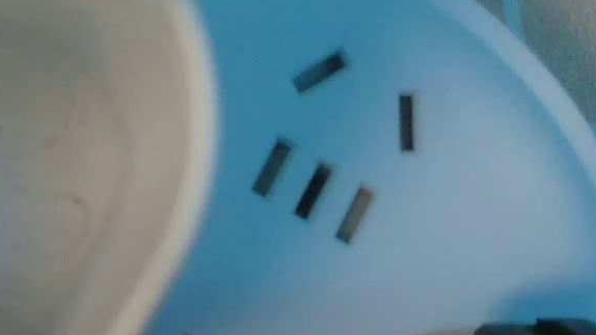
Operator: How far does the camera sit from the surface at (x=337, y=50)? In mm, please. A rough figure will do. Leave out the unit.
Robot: 122
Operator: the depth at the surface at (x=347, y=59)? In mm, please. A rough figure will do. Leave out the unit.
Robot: 122
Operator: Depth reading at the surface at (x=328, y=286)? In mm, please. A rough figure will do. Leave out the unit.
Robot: 120
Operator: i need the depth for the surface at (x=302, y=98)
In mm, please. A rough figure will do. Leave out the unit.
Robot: 120
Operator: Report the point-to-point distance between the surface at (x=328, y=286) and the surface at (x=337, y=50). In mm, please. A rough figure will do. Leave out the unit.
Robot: 30
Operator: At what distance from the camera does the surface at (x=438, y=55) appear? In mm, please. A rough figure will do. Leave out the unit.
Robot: 125
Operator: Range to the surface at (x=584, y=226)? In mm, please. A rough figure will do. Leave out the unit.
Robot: 130
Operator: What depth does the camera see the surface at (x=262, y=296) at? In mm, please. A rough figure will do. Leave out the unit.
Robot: 118
